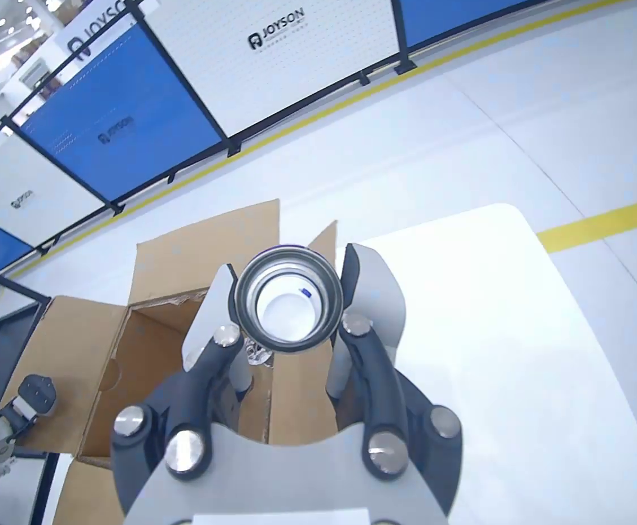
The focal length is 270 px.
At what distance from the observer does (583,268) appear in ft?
3.053

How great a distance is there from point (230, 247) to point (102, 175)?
110.97 inches

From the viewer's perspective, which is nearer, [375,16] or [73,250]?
[375,16]

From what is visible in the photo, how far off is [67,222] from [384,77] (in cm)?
328.5

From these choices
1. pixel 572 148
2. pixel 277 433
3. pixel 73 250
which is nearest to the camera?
pixel 277 433

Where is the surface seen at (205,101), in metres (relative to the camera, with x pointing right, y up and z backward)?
(-0.887, 1.242, -2.040)

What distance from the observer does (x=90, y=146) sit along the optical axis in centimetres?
213.5

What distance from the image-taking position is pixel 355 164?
167.7 centimetres

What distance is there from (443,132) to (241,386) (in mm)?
1811

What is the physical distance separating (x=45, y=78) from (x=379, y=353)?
2943 millimetres

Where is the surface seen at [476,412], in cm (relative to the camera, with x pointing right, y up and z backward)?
(19.2, -18.5, -34.3)

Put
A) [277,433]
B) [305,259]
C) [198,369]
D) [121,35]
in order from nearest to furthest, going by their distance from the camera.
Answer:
[198,369], [305,259], [277,433], [121,35]

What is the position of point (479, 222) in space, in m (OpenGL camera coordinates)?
(0.268, 0.062, -0.471)

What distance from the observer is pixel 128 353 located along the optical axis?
42.9 centimetres

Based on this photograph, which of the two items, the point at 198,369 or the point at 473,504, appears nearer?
the point at 198,369

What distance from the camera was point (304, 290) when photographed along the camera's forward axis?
0.099 metres

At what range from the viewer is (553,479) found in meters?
0.287

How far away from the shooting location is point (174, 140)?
2243mm

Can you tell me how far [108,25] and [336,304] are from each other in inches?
101.71

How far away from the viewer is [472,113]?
1563mm

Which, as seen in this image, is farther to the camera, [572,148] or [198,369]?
[572,148]

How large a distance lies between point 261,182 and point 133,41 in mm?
1277

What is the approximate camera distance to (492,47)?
72.24 inches
